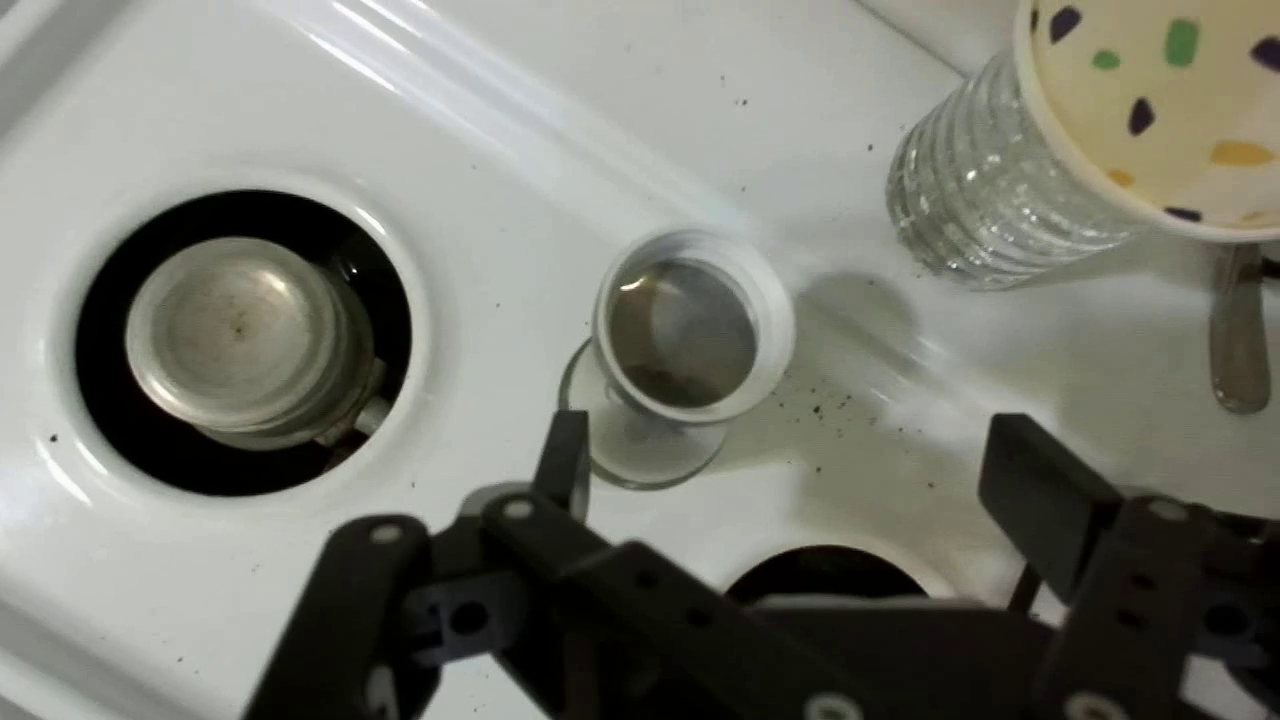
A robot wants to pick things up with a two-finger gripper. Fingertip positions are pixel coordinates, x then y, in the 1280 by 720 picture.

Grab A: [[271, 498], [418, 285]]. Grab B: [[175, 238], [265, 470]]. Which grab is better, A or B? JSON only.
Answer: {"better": "B", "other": "slips"}

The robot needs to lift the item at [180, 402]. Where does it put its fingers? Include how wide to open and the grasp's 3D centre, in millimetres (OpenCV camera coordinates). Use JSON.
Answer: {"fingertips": [[182, 455], [323, 235]], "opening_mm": 82, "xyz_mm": [-125, -7, 236]}

